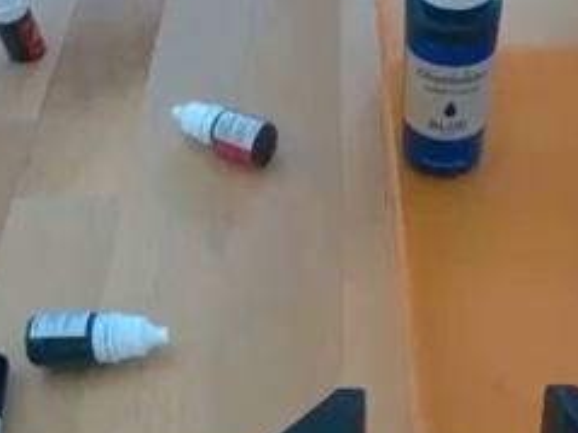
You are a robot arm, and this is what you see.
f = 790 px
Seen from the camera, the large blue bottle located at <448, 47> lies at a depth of 27.7 centimeters.
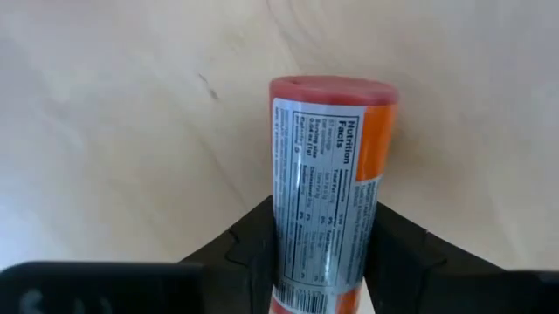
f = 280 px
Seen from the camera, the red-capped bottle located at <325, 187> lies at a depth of 7.5 centimeters.
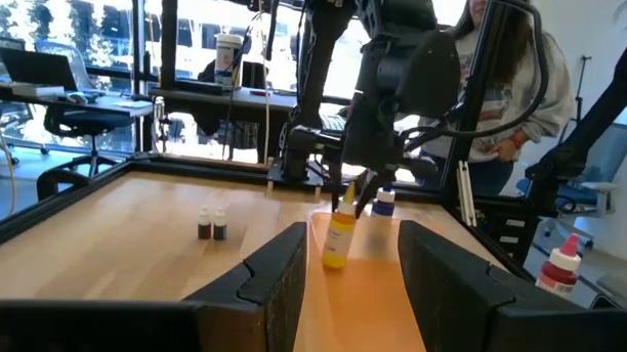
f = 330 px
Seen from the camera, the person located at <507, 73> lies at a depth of 117.4 centimeters.
